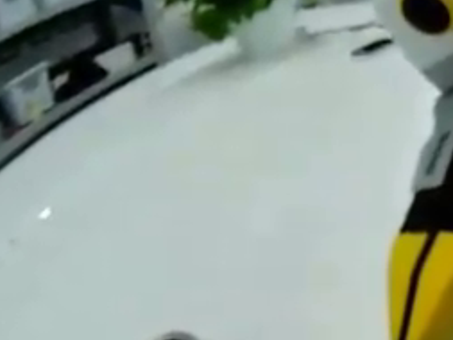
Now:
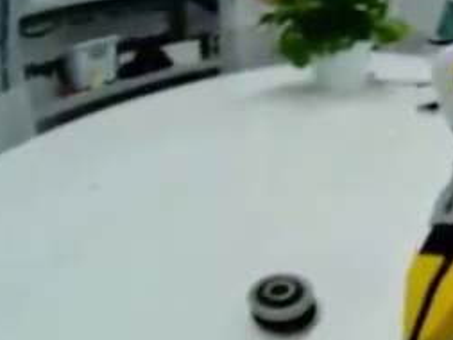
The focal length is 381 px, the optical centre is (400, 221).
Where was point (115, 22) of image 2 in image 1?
[41, 48]
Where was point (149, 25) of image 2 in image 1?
[77, 41]
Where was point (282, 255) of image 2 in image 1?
[184, 290]
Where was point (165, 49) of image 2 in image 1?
[98, 59]
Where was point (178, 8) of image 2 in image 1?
[102, 15]
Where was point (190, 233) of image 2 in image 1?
[92, 280]
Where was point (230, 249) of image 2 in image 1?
[129, 294]
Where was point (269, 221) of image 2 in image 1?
[173, 241]
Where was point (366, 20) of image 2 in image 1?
out of view
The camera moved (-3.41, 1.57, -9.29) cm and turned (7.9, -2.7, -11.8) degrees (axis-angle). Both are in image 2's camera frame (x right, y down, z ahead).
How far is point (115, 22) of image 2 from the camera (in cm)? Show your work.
In image 1: (41, 48)
Lens distortion: too large to triangulate
Depth: about 178.4 cm
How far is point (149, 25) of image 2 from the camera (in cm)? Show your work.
In image 1: (77, 41)
Lens distortion: too large to triangulate
Depth: about 204.6 cm
